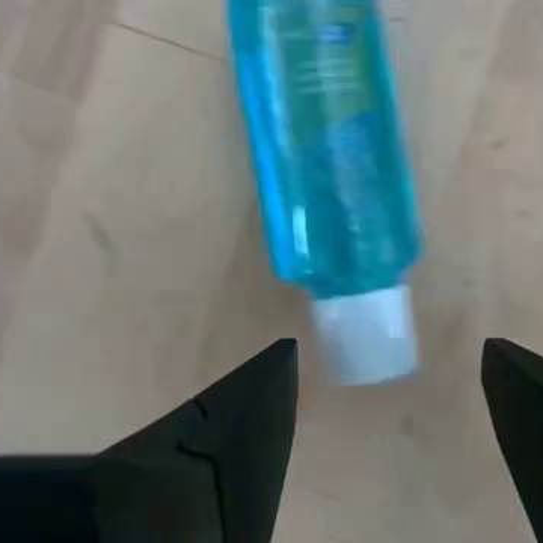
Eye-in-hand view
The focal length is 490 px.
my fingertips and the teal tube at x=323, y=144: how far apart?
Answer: About 1.9 in from the teal tube at x=323, y=144.
